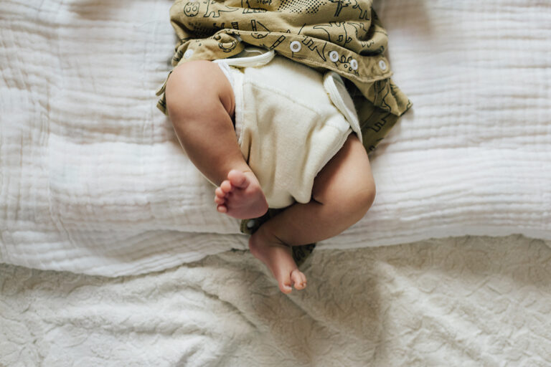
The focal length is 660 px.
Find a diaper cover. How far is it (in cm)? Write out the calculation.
Location: (288, 120)
Edge pixels: (263, 49), (309, 201)
Apparent size = √((309 - 263)² + (201 - 49)²) = 159 px
Actual size ≈ 17.0 cm
Depth = focal length × actual size / apparent size = 660 × 17.0 / 159 = 70.6 cm
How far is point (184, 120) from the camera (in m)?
0.663
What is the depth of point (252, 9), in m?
0.728
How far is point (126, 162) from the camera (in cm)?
76.7
